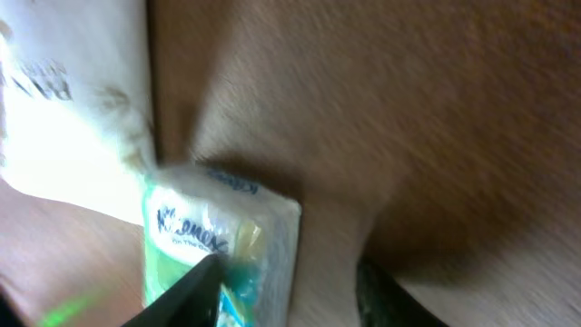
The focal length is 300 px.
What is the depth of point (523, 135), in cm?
6.5
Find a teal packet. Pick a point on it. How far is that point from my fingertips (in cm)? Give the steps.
Where the fingertips would meet: at (287, 270), depth: about 9.5 cm
Teal packet: at (212, 213), depth: about 8.5 cm
Ahead = object depth - fingertip depth = 8.5 - 9.5 = -1.0 cm
Right of the fingertips: about -2.1 cm
Down from the fingertips: about -2.0 cm
Straight-line distance = sqrt(ahead^2 + right^2 + down^2) = sqrt((-1.0)^2 + (-2.1)^2 + (-2.0)^2) = 3.1 cm
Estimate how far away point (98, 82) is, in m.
0.094
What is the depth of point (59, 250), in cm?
21.1
